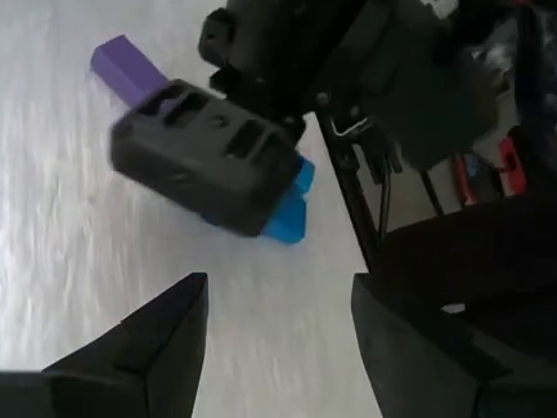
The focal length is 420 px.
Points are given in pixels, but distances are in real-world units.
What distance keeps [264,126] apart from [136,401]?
0.101 m

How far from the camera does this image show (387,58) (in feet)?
0.532

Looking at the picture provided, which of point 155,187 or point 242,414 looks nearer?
point 155,187

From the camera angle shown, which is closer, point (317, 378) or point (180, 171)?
point (180, 171)

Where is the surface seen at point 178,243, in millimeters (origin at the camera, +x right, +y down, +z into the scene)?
(-54, 19, 220)

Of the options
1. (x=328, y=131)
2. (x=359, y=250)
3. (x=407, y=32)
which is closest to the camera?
(x=407, y=32)

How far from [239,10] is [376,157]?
0.640ft

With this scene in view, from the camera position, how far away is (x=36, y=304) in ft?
0.540

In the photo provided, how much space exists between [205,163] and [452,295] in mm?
284

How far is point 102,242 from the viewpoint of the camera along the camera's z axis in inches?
7.63

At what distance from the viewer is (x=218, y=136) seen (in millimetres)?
128

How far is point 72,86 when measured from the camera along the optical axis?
0.715 ft

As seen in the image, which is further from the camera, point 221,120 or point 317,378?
point 317,378

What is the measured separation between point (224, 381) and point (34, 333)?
93 millimetres

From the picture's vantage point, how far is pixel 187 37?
0.952ft

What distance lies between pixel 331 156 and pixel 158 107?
0.226m

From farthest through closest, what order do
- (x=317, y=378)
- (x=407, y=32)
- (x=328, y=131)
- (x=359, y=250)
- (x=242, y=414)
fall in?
(x=328, y=131)
(x=359, y=250)
(x=317, y=378)
(x=242, y=414)
(x=407, y=32)

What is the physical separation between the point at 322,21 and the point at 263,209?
7.3cm

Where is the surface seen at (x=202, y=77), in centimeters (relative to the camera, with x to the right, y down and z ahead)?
(-5.2, -9.0, 28.3)

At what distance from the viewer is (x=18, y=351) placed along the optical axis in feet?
0.505

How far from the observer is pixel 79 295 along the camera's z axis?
17.7 cm

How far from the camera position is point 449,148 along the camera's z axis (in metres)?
0.179

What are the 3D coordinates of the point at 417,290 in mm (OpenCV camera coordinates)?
(105, 62, 331)
